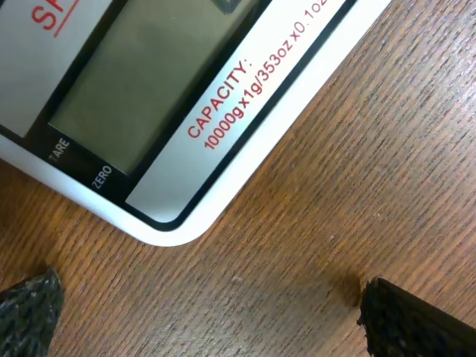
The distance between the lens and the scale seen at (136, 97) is 6.8 centimeters.
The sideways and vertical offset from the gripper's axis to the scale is 1.6 centimeters left and 5.8 centimeters up.
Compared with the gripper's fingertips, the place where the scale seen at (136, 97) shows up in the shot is higher.
